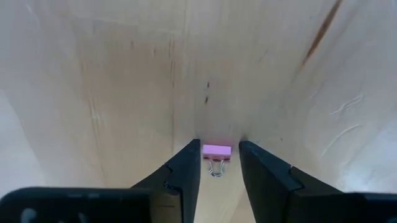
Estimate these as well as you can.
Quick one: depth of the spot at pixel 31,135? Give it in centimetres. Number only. 11.6
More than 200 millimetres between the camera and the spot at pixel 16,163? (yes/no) no
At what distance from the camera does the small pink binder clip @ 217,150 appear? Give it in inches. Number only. 4.2
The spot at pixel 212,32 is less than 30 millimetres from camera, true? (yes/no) no
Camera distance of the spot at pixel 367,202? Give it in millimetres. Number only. 33
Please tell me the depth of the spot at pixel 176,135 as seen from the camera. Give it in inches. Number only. 4.2
